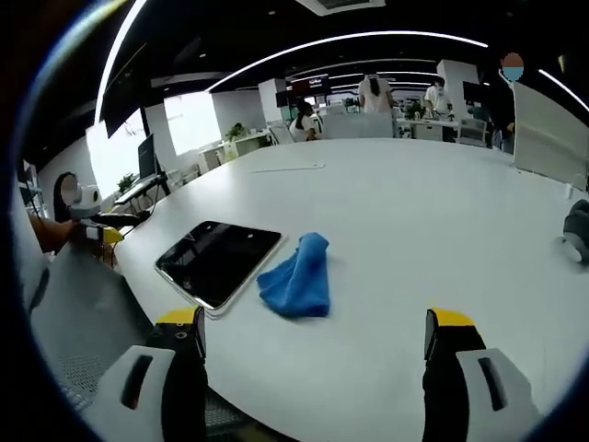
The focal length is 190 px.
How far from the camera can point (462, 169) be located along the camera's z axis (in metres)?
0.437

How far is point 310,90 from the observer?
248.1 centimetres

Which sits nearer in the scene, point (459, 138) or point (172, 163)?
point (459, 138)

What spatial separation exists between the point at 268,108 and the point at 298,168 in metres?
5.690

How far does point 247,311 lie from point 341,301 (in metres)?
0.101

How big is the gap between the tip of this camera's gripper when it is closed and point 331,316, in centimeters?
5.5

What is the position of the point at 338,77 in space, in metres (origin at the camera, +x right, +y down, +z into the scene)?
(1.027, -4.512, 4.691)

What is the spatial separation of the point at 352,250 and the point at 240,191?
0.406 metres

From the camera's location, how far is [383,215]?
0.301 m

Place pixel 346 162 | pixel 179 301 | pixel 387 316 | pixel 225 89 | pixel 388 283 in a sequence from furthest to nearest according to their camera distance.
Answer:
pixel 225 89
pixel 346 162
pixel 179 301
pixel 388 283
pixel 387 316

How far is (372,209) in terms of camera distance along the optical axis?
1.062ft

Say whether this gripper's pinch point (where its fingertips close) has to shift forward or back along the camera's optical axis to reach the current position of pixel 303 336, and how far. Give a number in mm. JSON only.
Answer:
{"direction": "forward", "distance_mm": 27}

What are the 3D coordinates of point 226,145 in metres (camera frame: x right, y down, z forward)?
(-1.737, -1.722, 3.809)

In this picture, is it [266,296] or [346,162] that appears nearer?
[266,296]

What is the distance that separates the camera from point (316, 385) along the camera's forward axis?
113 mm

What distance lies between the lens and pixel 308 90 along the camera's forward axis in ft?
8.168

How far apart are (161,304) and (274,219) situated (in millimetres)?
245

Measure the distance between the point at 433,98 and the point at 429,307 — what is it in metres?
3.925

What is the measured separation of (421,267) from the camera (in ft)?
0.634

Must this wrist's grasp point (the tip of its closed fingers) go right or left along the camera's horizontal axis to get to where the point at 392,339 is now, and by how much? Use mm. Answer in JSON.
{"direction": "right", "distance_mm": 65}

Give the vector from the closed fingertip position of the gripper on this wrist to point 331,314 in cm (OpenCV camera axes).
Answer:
(1.4, 3.2, 4.3)

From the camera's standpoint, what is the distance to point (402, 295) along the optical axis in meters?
0.170

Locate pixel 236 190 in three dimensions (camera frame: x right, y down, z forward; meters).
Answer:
(-0.211, -0.102, 0.560)

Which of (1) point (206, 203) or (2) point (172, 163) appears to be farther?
(2) point (172, 163)

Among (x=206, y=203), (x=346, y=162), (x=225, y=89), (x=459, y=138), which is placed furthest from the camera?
(x=225, y=89)

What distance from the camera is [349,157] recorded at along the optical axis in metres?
0.677

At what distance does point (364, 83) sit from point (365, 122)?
4.380 feet
